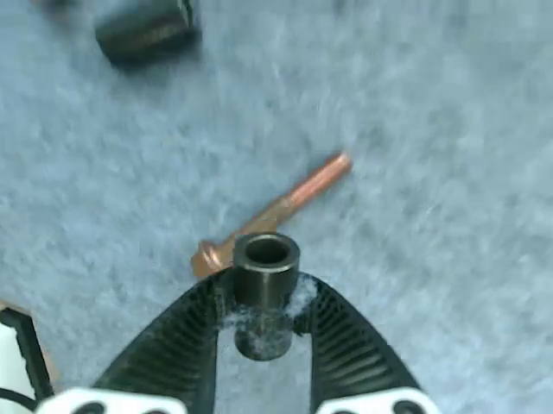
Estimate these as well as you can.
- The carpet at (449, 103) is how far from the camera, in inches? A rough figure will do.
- 6in
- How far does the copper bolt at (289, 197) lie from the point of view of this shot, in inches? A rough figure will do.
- 6in
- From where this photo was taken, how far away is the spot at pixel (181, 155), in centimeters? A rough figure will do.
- 16cm
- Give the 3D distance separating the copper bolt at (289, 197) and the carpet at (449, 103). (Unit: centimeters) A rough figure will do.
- 7cm
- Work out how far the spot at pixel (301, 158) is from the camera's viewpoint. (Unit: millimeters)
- 154mm
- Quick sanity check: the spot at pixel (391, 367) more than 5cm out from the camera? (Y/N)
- Y
